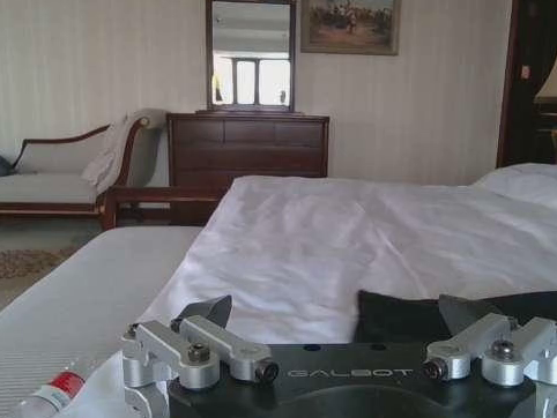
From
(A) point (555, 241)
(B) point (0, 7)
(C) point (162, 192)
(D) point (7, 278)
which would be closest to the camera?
(A) point (555, 241)

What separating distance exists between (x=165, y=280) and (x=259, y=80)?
271.6 cm

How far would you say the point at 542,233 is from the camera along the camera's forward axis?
3.403 ft

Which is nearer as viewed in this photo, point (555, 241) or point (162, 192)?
point (555, 241)

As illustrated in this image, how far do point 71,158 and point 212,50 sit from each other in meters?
1.372

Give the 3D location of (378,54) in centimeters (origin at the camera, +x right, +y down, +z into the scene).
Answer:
(82.0, -126.5, 365.6)

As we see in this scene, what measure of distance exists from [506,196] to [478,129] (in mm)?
2415

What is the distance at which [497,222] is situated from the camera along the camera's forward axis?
117.6cm

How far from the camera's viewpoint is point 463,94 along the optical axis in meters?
3.743

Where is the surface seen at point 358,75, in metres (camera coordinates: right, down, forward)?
(0.664, -1.101, 3.697)

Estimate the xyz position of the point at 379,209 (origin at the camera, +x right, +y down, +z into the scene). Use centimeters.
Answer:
(28.8, 0.1, 127.9)

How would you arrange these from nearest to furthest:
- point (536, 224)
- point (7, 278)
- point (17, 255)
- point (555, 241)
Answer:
point (555, 241)
point (536, 224)
point (7, 278)
point (17, 255)

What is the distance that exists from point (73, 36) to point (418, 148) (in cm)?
290.6

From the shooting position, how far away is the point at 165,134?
3.487 metres

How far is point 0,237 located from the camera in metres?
3.213

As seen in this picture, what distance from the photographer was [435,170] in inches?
152.23

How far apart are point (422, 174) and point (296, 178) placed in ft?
7.811

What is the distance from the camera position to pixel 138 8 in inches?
139.96

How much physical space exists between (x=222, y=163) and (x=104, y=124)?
1.107m

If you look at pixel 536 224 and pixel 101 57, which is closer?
pixel 536 224

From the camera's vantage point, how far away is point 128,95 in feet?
12.077

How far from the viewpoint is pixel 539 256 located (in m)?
0.898

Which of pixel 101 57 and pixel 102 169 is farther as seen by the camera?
pixel 101 57
